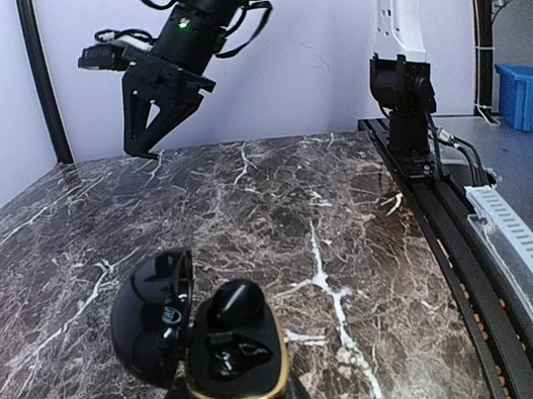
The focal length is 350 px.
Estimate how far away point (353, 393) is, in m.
0.187
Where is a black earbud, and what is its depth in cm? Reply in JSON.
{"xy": [238, 302], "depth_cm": 8.6}
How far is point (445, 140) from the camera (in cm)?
47.1
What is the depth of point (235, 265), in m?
0.331
